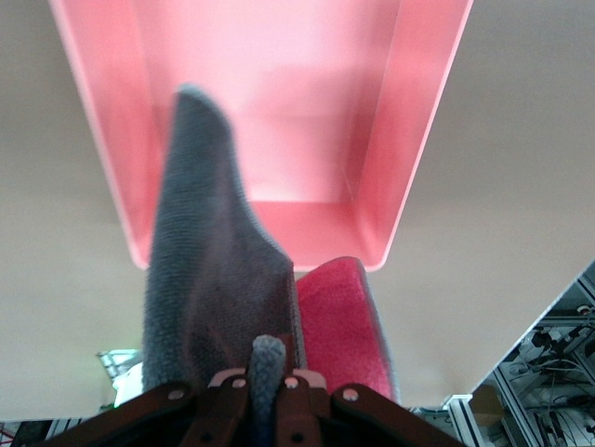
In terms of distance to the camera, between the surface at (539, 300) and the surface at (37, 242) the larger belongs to the surface at (539, 300).
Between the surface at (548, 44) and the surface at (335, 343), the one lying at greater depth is the surface at (548, 44).
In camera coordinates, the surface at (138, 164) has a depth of 0.32 metres.
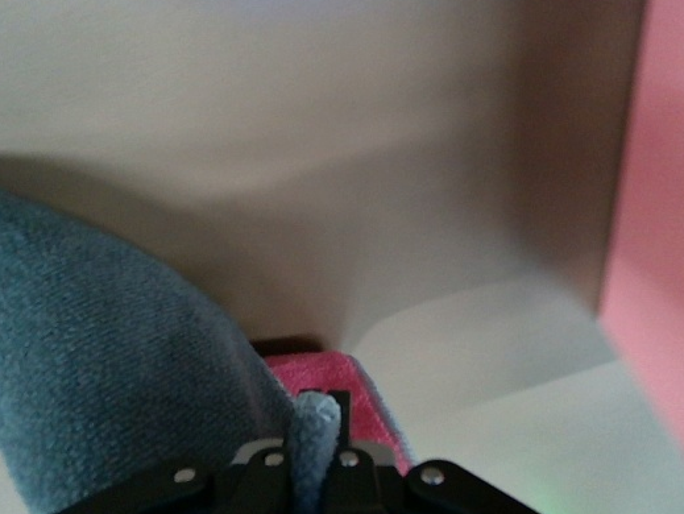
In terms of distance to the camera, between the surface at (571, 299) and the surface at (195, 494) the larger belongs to the surface at (571, 299).
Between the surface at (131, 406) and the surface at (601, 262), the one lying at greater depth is the surface at (601, 262).
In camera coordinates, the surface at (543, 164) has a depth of 0.22 metres.
